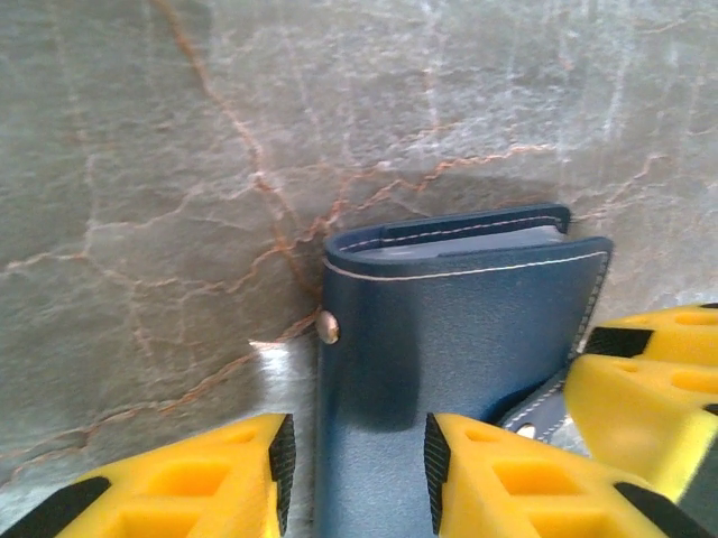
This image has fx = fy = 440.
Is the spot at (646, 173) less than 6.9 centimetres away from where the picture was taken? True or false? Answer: False
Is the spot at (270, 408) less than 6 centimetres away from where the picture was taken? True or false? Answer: False
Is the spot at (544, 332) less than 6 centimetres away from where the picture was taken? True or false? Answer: False
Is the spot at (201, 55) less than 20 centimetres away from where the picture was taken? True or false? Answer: True
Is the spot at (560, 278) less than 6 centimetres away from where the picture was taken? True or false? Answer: False
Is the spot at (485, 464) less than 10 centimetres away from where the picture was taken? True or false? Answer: True
